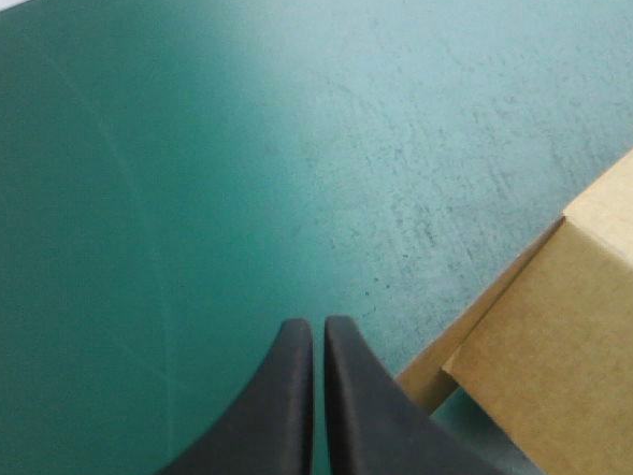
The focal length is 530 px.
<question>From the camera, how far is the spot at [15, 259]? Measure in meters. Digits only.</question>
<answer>0.463</answer>
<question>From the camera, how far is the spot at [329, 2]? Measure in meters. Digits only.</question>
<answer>0.499</answer>
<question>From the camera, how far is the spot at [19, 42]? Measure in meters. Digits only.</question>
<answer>0.539</answer>
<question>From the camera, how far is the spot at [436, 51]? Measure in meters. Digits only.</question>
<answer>0.466</answer>
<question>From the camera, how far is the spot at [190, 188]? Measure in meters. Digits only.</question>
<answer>0.460</answer>
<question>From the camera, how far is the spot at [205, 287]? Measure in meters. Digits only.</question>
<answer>0.430</answer>
